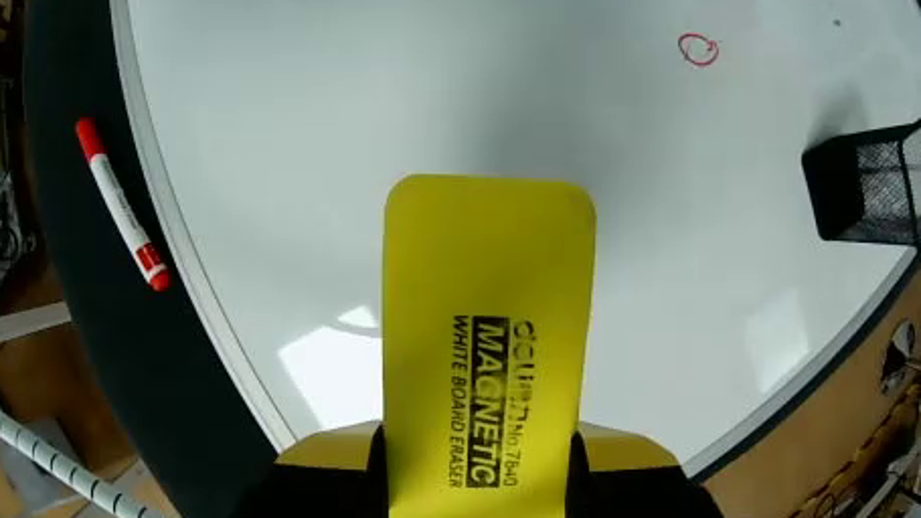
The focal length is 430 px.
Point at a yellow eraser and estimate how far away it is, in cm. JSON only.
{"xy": [488, 255], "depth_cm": 9.6}
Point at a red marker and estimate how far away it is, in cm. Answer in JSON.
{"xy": [136, 239], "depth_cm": 20.4}
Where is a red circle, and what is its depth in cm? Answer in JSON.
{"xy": [691, 37], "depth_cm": 23.6}
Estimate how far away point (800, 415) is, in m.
1.157
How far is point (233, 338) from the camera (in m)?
0.217
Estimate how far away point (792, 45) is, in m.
0.246
